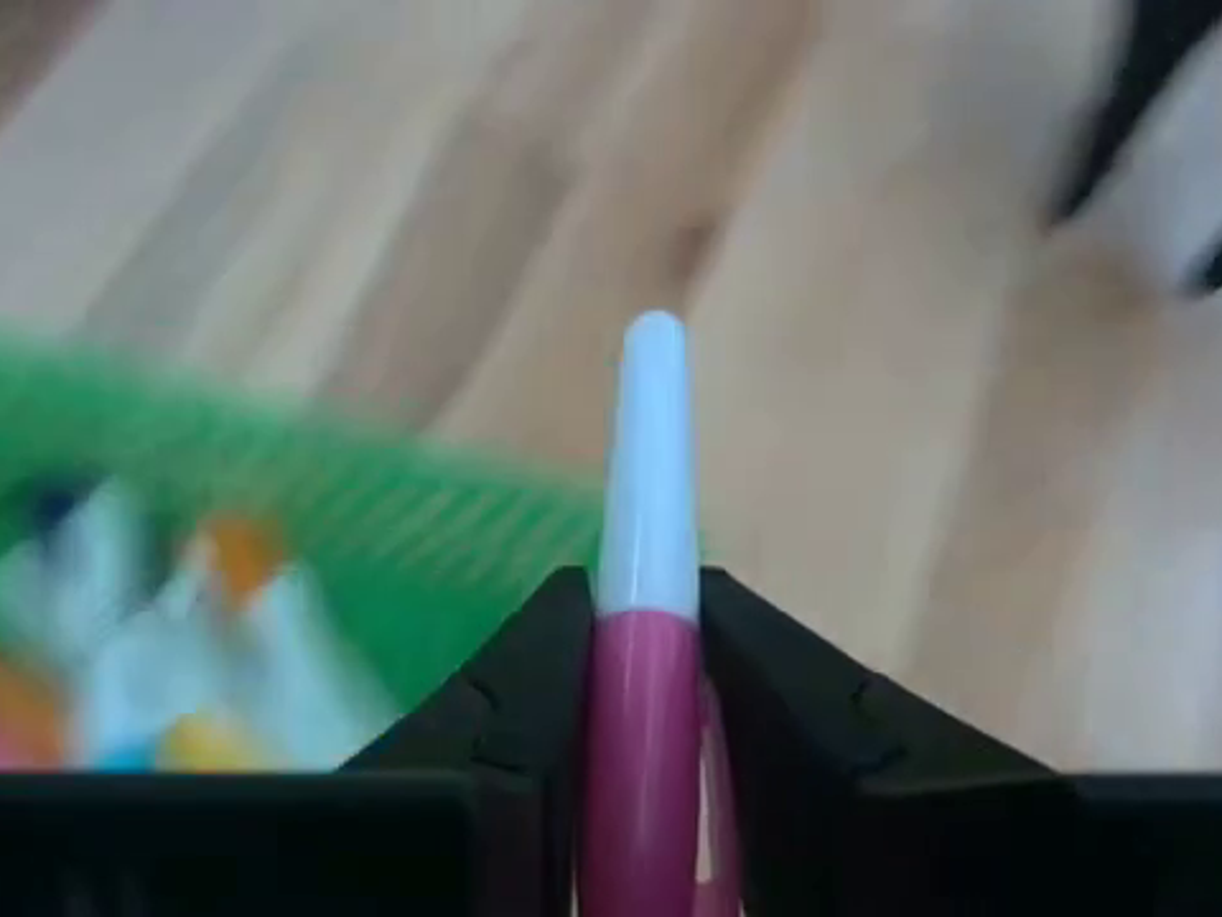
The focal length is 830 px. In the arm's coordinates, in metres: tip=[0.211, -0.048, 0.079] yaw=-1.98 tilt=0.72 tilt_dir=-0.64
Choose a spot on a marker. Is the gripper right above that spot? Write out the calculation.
Marker: pixel (640, 862)
Going straight down, the gripper lands at: (538, 677)
Gap right in the image: about -0.009 m (measured parallel to the ground, though from here the point appears right of the landing spot)
Gap up in the image: about -0.028 m
Image right, in the arm's axes = (cos(yaw), sin(yaw)) = (cos(-1.98), sin(-1.98)) = (-0.398, -0.917)
Image up, in the arm's axes = (-sin(yaw), cos(yaw)) = (0.917, -0.398)
Move = gap right * image right + gap up * image up = -0.009 * (-0.398, -0.917) + (-0.028) * (0.917, -0.398) = (-0.022, 0.019) m
New position = tip + move = (0.211, -0.048) + (-0.022, 0.019) = (0.189, -0.029) m
Length of the move = sqrt((-0.022)^2 + 0.019^2) = 0.029 m
Lined up (within 0.02 m)? 0.029 >= 0.02, so no
